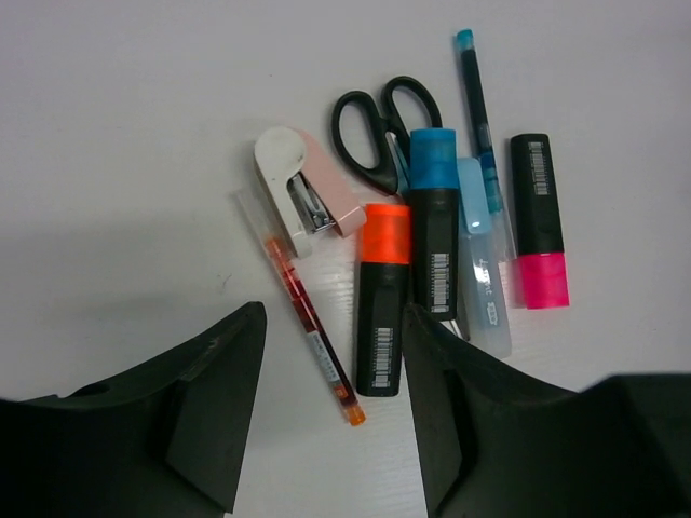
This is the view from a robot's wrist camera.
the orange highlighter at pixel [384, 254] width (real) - 2.5 cm
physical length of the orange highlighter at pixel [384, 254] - 10.3 cm
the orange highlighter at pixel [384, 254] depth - 22.6 cm
